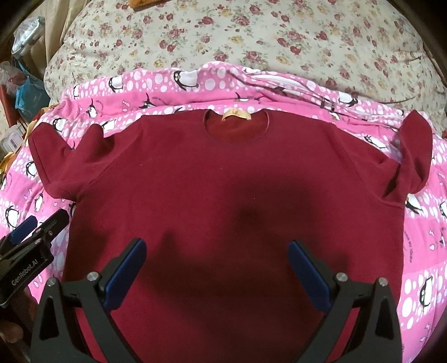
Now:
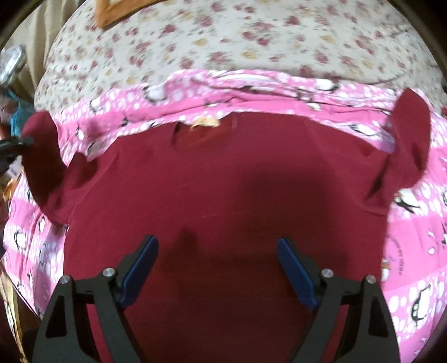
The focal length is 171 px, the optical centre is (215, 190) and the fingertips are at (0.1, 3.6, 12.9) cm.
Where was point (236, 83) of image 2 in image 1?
[270, 83]
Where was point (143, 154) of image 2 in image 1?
[171, 136]
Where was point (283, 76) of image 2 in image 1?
[311, 84]
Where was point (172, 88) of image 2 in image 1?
[205, 76]
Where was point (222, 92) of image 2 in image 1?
[254, 89]
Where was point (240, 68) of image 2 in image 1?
[273, 70]
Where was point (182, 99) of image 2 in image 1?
[213, 89]
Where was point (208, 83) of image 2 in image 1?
[242, 78]
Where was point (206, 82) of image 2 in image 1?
[241, 77]
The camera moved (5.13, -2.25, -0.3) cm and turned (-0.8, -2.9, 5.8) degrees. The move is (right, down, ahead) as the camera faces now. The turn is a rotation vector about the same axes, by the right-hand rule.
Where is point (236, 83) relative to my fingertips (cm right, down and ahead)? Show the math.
Same point in image 1: (270, 83)
Lens distortion: too large to triangulate
Estimated depth ≈ 23.9 cm
Right of the camera ≈ 3.4 cm
Down from the camera ≈ -17.5 cm
From the fingertips = (right, down, depth) - fingertips = (3.4, -17.5, 23.9) - (0.1, 3.6, 12.9) = (3.3, -21.1, 11.0) cm
Would the fingertips close on that exact spot? no
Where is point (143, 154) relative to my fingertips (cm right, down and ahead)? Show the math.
Same point in image 1: (171, 136)
Lens distortion: too large to triangulate
Estimated depth ≈ 23.7 cm
Right of the camera ≈ -10.9 cm
Down from the camera ≈ -5.4 cm
From the fingertips = (right, down, depth) - fingertips = (-10.9, -5.4, 23.7) - (0.1, 3.6, 12.9) = (-11.0, -9.0, 10.8) cm
Would the fingertips close on that exact spot? no
